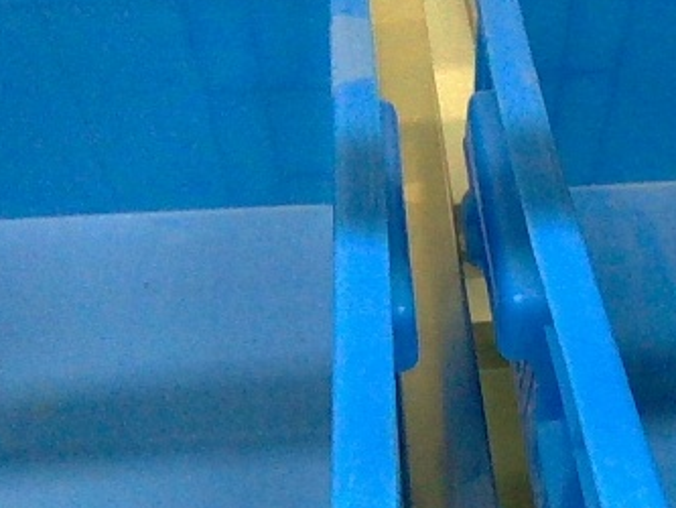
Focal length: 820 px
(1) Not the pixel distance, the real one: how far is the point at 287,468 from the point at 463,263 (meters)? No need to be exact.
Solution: ~0.14 m
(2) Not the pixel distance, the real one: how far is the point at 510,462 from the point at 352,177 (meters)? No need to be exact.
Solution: ~0.16 m
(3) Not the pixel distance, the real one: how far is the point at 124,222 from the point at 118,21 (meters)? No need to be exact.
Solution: ~0.12 m
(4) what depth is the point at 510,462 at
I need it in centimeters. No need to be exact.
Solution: ~34 cm
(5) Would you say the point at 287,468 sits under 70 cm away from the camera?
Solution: Yep
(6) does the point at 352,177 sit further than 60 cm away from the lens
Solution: Nope
